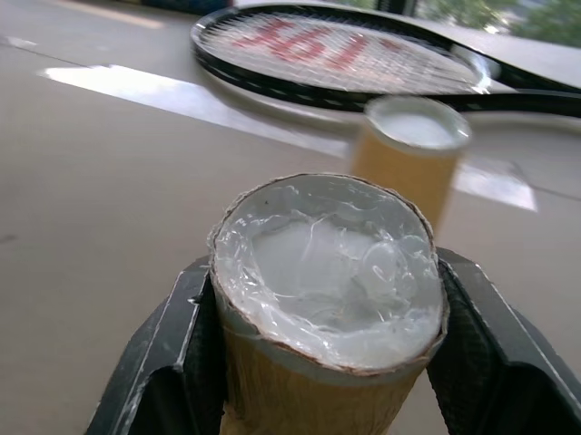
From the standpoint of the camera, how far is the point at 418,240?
7.7 centimetres

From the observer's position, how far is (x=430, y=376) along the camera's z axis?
0.257 ft

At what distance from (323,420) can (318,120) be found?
0.232 m

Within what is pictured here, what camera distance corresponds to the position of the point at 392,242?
80mm

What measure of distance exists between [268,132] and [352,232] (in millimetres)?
181

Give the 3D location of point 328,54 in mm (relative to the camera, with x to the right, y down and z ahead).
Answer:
(41, -156, 341)

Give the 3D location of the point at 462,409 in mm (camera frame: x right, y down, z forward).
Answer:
(34, 37, 68)

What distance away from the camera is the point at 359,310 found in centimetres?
6.9

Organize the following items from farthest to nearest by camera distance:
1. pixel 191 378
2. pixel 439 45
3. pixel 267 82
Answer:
pixel 439 45 → pixel 267 82 → pixel 191 378

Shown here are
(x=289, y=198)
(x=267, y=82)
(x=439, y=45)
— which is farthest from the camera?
(x=439, y=45)

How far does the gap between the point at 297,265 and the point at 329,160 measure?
6.58 inches

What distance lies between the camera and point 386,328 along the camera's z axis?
66 millimetres

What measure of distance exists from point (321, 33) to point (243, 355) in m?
0.393

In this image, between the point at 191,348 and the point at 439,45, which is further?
the point at 439,45

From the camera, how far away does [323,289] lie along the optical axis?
0.073 metres

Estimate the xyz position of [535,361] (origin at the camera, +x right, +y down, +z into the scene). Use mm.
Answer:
(41, 24, 58)

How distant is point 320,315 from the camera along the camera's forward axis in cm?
6.8

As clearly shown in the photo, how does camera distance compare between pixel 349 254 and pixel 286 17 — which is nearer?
pixel 349 254

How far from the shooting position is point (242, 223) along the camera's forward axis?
8.1cm

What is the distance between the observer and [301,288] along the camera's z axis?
73mm

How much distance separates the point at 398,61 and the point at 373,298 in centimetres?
33.4

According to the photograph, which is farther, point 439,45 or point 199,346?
point 439,45
